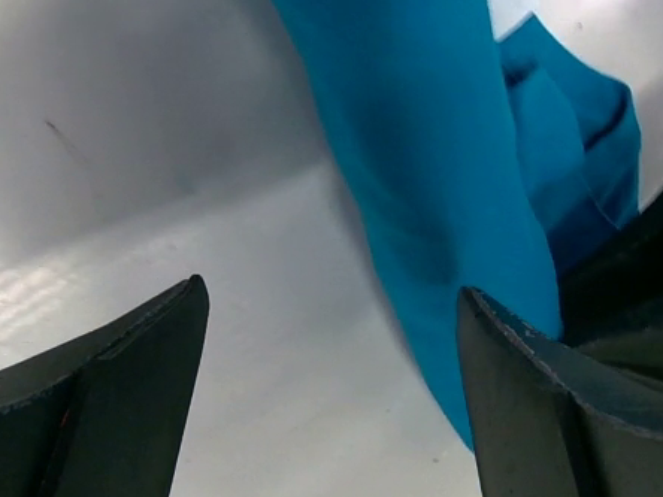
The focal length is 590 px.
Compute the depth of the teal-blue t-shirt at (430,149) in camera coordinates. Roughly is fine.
16 cm.
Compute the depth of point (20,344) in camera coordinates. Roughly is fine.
17 cm.
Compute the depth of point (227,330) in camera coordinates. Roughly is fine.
20 cm.
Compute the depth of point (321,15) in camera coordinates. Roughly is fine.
15 cm.
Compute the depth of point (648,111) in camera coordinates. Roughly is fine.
25 cm.
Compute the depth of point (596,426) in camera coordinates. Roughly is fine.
7 cm.
